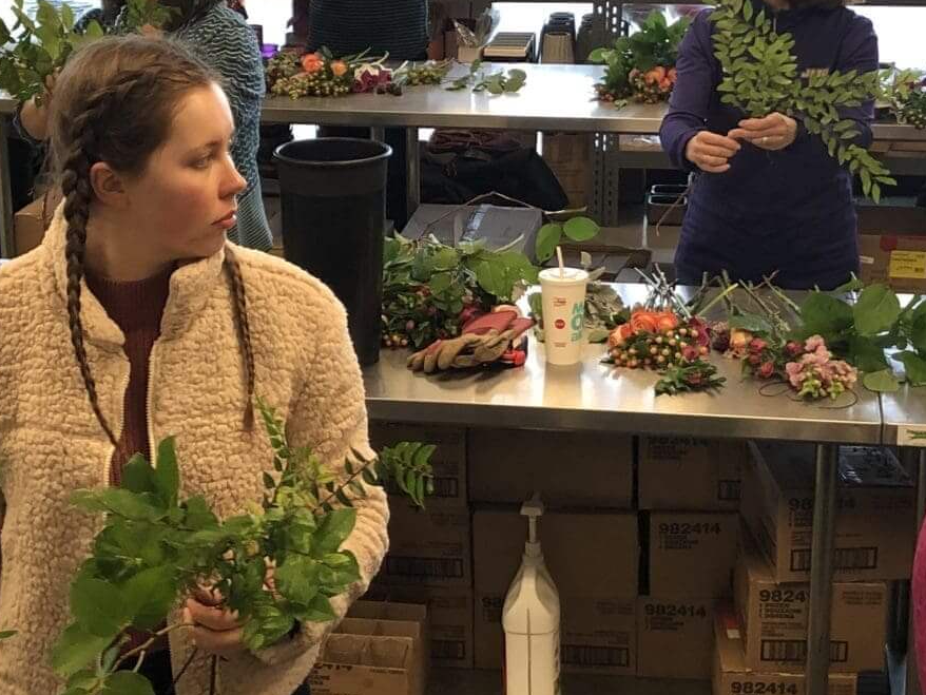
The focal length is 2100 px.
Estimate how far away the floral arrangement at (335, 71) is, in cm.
598.8
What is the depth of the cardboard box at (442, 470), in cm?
385.7
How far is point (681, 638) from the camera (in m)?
3.947
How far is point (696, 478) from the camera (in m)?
3.836
